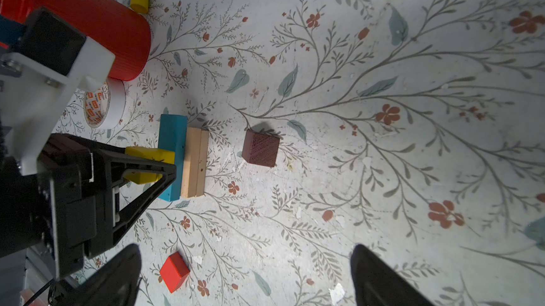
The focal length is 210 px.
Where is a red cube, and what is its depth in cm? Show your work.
Pixel: (174, 271)
Endpoints: (162, 279), (186, 265)
Apparent size = √((186 − 162)² + (279 − 265)²) = 28 px
Real size ≈ 3.4 cm
Depth = focal length × real size / apparent size = 210 × 3.4 / 28 = 25.5 cm
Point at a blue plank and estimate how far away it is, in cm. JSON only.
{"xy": [174, 123], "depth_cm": 23.2}
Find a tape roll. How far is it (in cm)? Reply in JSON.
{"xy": [98, 109], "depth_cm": 39.8}
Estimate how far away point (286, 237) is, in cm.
20.7
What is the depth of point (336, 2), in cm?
19.4
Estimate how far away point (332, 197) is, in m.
0.187
